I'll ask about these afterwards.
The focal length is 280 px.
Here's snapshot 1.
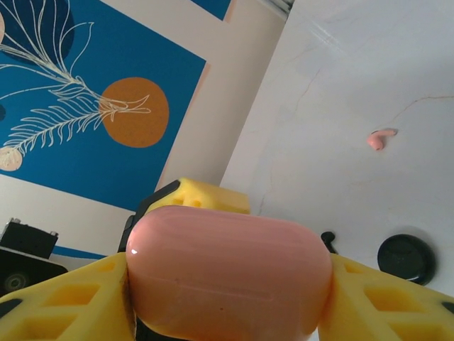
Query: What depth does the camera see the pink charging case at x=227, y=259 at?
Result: 7.3 cm
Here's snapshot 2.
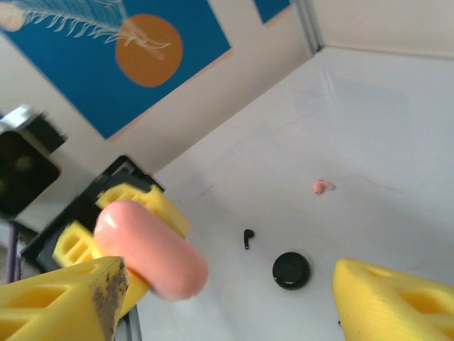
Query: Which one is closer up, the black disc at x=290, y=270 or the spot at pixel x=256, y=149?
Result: The black disc at x=290, y=270
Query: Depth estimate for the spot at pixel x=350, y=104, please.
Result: 54.9 cm
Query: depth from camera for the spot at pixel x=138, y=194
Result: 15.9 cm
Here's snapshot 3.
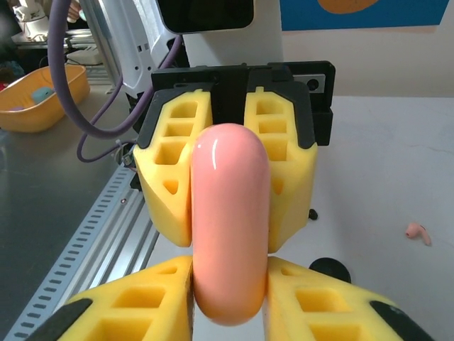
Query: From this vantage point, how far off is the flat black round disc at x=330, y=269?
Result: 32.9 cm
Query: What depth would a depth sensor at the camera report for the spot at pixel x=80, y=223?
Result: 44.2 cm
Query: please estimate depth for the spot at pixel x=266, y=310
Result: 8.7 cm
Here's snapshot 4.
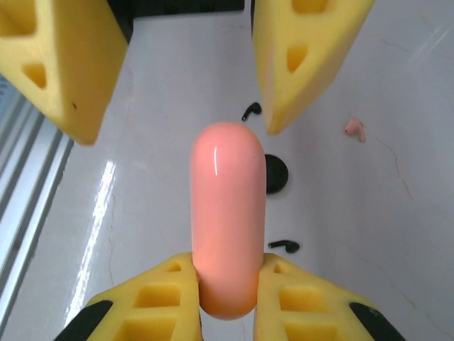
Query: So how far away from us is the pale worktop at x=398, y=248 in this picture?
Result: 31.3 cm
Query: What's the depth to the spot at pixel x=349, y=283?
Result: 29.3 cm
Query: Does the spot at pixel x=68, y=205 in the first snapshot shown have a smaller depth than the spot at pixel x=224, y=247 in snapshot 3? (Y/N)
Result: N
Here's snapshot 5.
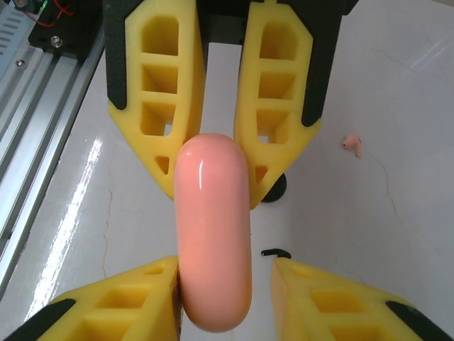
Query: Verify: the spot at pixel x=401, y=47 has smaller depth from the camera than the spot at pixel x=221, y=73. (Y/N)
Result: N
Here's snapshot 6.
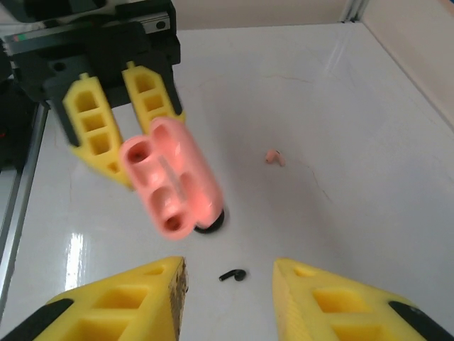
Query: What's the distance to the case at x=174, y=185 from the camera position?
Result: 14.3 cm
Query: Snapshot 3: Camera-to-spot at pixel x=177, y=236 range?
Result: 9.2 cm
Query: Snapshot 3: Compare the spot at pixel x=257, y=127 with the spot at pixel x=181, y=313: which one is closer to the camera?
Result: The spot at pixel x=181, y=313
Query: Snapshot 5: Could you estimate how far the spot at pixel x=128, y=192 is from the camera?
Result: 30.9 cm
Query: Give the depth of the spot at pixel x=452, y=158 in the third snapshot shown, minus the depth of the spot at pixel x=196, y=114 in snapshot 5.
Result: 38.1 cm
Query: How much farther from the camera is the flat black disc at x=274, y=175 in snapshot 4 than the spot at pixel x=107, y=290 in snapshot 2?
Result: 23.7 cm
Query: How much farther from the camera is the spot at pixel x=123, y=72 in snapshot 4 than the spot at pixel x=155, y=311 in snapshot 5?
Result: 32.9 cm
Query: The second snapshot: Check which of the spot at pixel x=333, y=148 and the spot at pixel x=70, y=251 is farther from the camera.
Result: The spot at pixel x=333, y=148
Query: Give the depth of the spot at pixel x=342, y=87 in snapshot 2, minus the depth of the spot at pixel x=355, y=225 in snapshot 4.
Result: 28.5 cm
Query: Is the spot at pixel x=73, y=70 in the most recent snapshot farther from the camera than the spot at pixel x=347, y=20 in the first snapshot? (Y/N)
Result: N
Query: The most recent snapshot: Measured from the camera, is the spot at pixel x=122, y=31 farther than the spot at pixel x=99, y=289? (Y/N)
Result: Y
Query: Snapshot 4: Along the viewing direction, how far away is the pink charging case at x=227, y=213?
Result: 6.7 cm
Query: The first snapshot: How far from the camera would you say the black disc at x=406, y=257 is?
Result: 25.2 cm
